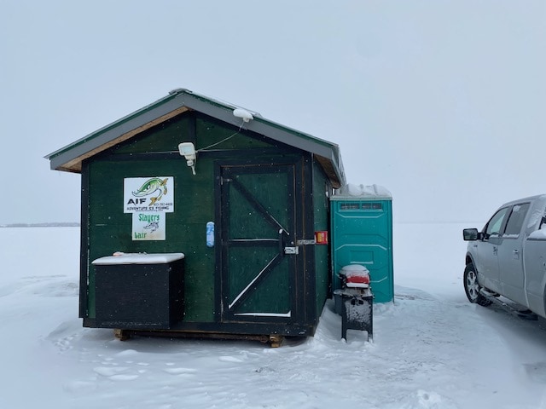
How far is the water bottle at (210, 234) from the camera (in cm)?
503.9
